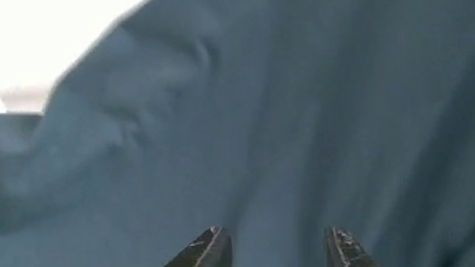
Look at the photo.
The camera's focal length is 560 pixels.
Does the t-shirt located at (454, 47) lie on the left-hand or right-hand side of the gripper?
Right
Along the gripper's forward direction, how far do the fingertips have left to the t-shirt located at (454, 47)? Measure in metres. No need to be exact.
0.19m
